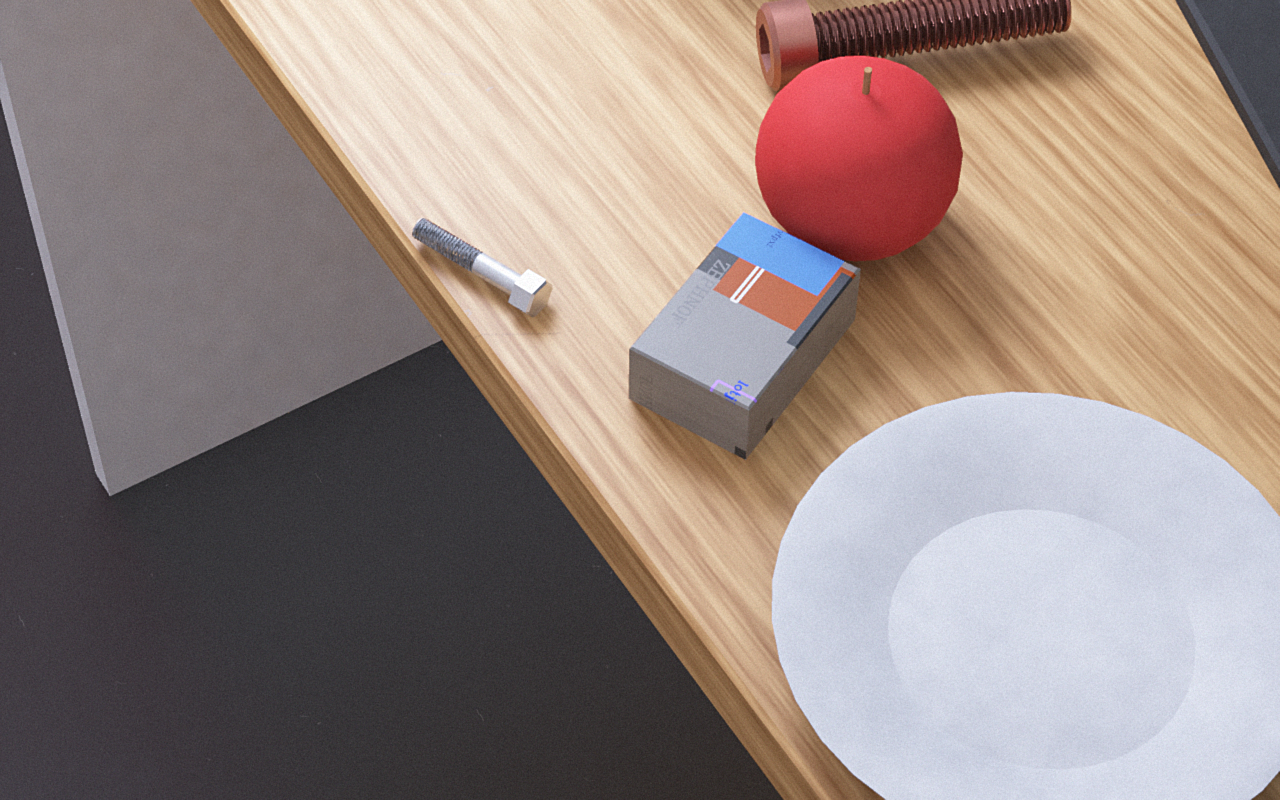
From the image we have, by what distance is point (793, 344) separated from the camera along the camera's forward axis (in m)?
0.85

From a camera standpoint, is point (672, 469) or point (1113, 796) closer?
point (1113, 796)

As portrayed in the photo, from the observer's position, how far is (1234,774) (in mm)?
773

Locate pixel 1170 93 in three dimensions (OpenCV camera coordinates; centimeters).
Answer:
(18.7, -10.8, 95.6)

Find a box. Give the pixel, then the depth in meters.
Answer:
(743, 335), 0.853 meters

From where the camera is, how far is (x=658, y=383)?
854 millimetres

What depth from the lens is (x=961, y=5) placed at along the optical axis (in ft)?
3.11

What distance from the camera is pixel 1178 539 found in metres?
0.83

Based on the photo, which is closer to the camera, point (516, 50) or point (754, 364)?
point (754, 364)

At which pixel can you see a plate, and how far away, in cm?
(1035, 608), 82.0 cm

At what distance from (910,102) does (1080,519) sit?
0.14 meters

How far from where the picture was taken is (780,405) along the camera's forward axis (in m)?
0.86

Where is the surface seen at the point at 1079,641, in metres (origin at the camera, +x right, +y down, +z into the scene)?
(0.131, 0.072, 0.813)

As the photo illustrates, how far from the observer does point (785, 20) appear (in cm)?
93.3

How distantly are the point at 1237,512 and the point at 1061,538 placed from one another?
54 millimetres

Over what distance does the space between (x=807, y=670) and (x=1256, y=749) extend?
130 mm

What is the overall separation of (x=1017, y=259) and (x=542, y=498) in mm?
766

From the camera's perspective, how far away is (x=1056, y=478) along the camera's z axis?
0.84 m

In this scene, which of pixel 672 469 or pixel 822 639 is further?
pixel 672 469
